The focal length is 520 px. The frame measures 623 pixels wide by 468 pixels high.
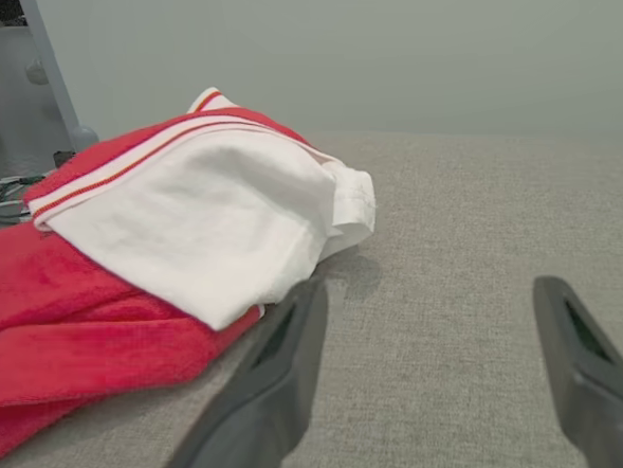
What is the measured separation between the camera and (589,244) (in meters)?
0.268

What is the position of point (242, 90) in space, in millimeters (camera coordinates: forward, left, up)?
(772, 93, 199)

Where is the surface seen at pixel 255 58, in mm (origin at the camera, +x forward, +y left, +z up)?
(741, 73, 236)

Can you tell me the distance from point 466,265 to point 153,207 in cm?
15.2

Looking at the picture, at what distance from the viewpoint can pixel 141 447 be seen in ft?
0.728

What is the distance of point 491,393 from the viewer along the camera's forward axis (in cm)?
20.4

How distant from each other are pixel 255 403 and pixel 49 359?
0.174m

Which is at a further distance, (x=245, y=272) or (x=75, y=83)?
(x=75, y=83)

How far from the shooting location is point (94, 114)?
2.842 feet

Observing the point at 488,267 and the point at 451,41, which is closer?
the point at 488,267

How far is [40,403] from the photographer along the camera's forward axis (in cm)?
22.1

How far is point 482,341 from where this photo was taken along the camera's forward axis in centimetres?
22.6

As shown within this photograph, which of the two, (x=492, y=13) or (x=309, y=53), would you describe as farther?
(x=309, y=53)

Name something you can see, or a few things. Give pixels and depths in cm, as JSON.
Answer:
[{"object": "garment", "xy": [191, 233], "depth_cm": 24.9}]

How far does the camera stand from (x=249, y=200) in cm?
26.0

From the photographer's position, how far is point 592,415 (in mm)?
67

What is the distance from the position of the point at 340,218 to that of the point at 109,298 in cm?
10.0

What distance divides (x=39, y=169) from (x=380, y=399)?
4.339 ft
